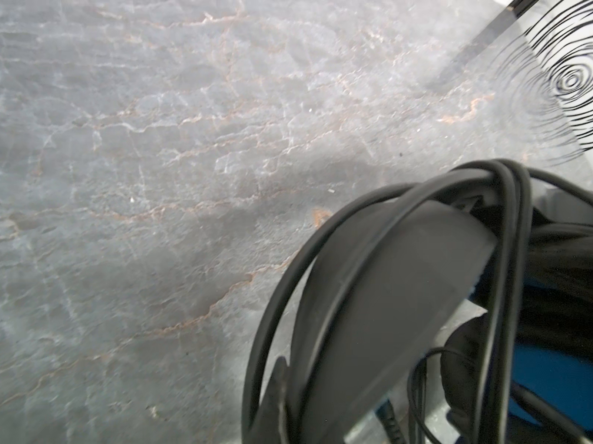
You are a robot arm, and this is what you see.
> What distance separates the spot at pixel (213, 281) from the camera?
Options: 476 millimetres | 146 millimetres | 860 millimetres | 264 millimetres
146 millimetres
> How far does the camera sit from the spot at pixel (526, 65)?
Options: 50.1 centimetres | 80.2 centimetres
50.1 centimetres
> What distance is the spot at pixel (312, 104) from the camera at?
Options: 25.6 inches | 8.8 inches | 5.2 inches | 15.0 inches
8.8 inches
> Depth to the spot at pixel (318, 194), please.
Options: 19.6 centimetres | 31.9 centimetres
19.6 centimetres
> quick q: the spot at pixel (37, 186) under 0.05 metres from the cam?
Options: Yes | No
No
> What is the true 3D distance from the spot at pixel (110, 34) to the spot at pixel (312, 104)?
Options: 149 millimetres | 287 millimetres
149 millimetres
